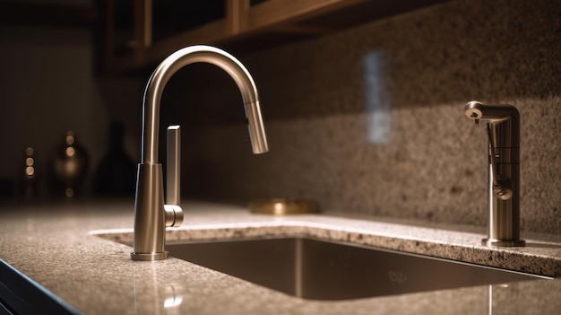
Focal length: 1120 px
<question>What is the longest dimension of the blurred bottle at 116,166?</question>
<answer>The longest measurement of the blurred bottle at 116,166 is around 0.2 metres.</answer>
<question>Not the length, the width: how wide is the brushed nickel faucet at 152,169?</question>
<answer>The true width of the brushed nickel faucet at 152,169 is 0.2 metres.</answer>
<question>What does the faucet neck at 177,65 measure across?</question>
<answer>Measured across, the faucet neck at 177,65 comes to 0.2 metres.</answer>
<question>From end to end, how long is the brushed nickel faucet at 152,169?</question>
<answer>The actual length of the brushed nickel faucet at 152,169 is close to 0.4 metres.</answer>
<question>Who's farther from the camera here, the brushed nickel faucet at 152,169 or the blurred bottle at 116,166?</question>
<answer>Of the brushed nickel faucet at 152,169 and the blurred bottle at 116,166, the more distant from the viewpoint is the blurred bottle.</answer>
